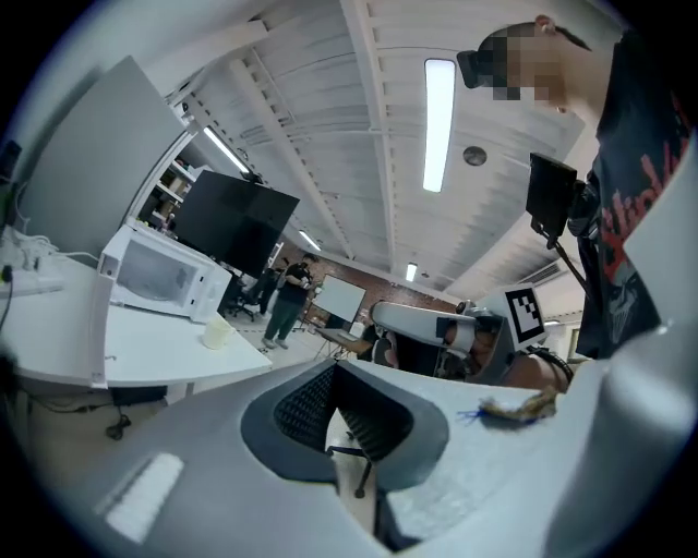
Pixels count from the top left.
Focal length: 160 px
How far back from the lens is pixel (478,328)? around 14 centimeters
Quick one: depth of pixel (274,160)? around 258 centimeters
Depth reading at pixel (431,177)? around 133 centimeters
Which one's nearer, pixel (331,165) or pixel (424,328)? pixel (424,328)
Tell which is farther away: pixel (256,265) or pixel (369,222). pixel (369,222)
Give an estimate of the distance between pixel (478,328) and pixel (424,328). around 6 centimeters
